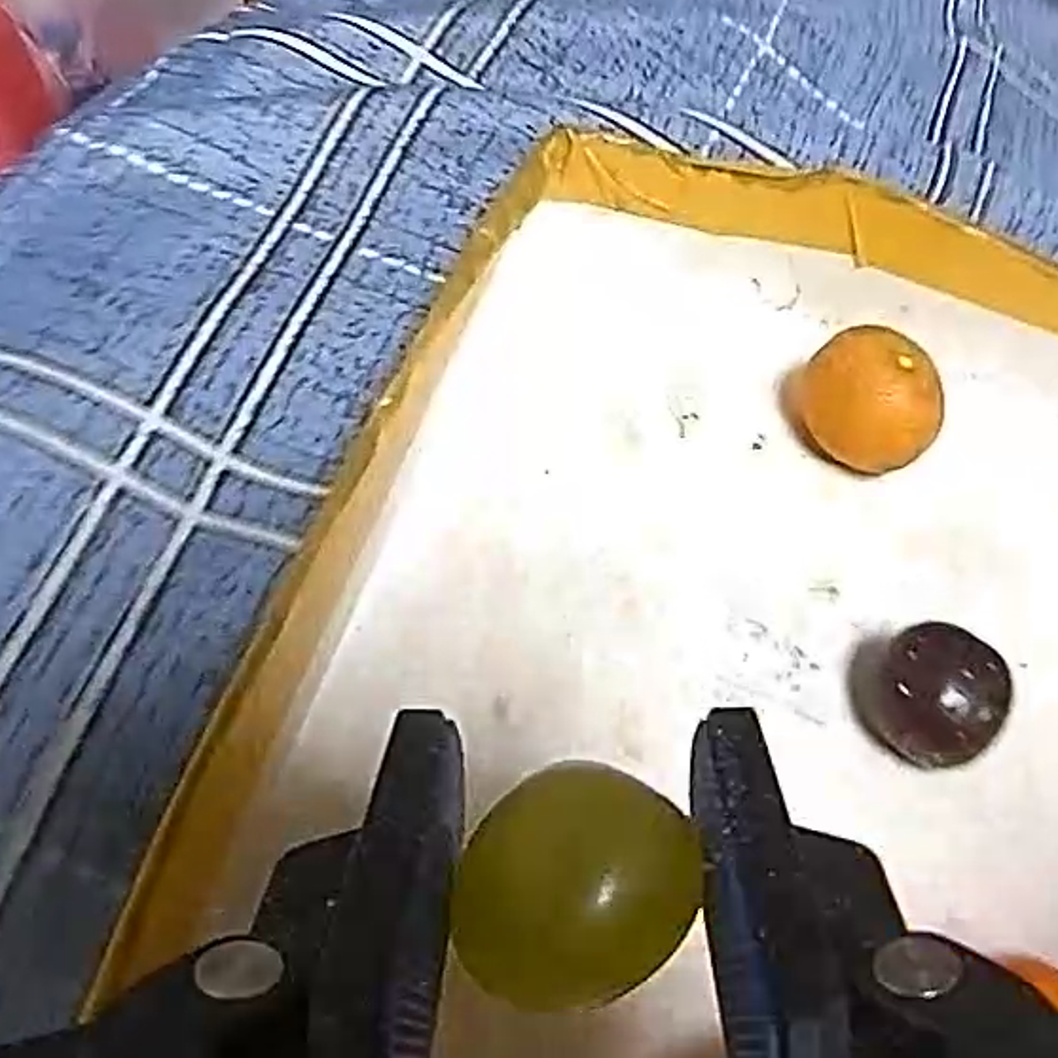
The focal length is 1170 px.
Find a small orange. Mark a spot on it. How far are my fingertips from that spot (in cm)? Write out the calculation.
Where the fingertips would meet: pixel (575, 743), depth ≈ 13.1 cm
Small orange: pixel (871, 389), depth ≈ 24.1 cm
Ahead = object depth - fingertip depth = 24.1 - 13.1 = 11.0 cm
Right of the fingertips ≈ 6.2 cm
Down from the fingertips ≈ -4.5 cm
Straight-line distance = sqrt(ahead^2 + right^2 + down^2) = sqrt(11.0^2 + 6.2^2 + (-4.5)^2) = 13.4 cm
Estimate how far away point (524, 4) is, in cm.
33.2
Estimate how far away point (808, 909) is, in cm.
8.6
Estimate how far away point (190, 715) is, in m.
0.18
